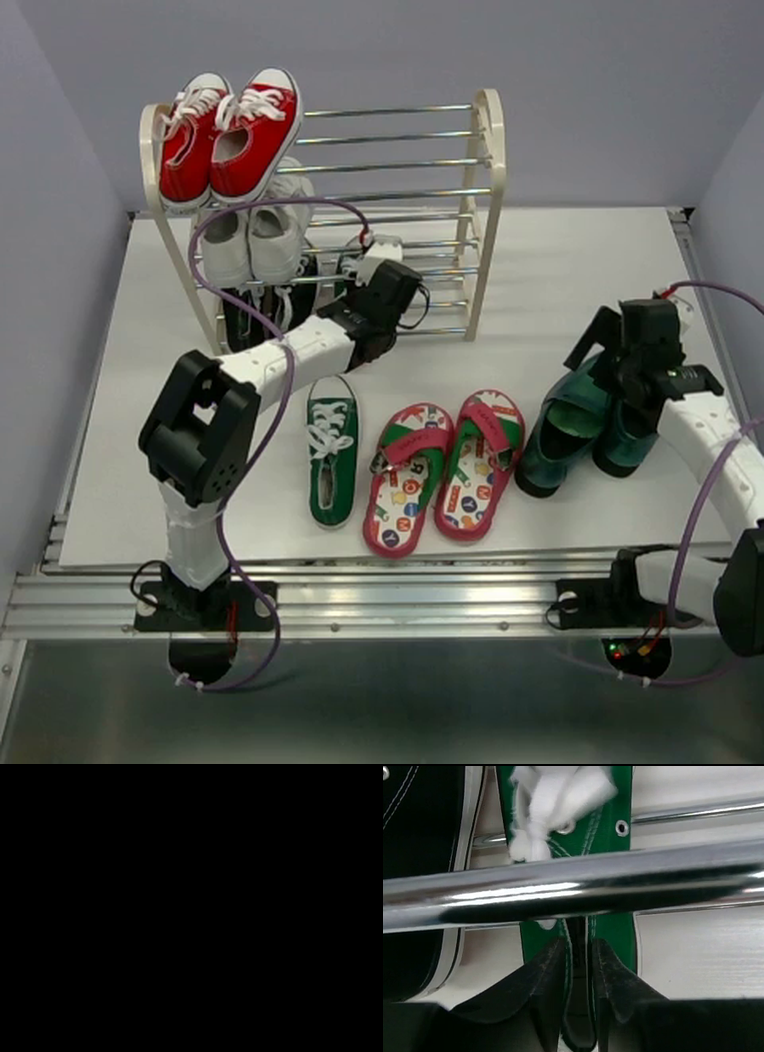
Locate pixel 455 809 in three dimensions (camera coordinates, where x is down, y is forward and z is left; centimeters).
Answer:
(-6.1, 20.6, 7.2)

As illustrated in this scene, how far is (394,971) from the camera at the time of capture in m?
0.20

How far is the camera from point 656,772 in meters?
0.24

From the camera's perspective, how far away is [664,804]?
0.23 meters

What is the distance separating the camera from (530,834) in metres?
0.15

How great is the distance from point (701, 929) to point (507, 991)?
6.94 inches

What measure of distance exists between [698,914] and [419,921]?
0.18m

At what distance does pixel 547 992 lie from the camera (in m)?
0.09

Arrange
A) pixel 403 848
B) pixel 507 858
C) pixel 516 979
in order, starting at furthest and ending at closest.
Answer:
1. pixel 507 858
2. pixel 403 848
3. pixel 516 979

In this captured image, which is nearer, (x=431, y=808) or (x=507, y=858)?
(x=431, y=808)

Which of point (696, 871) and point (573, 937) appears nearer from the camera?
point (696, 871)

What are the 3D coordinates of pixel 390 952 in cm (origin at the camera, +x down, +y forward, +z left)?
(2.5, 19.6, 10.5)

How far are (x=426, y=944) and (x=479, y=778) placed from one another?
0.11 meters

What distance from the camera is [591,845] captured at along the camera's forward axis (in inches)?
6.46

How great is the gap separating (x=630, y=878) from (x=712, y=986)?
0.517 ft

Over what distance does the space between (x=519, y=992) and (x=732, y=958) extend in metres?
0.18

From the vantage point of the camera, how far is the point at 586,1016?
0.14 m

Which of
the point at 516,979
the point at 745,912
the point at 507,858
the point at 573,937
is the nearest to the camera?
the point at 516,979

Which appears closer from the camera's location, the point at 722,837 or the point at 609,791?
the point at 609,791

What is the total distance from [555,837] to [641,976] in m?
0.12

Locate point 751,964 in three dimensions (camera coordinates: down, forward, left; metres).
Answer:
(0.038, 0.219, -0.121)

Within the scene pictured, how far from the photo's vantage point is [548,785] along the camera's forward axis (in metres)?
0.16

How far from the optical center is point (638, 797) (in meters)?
0.24
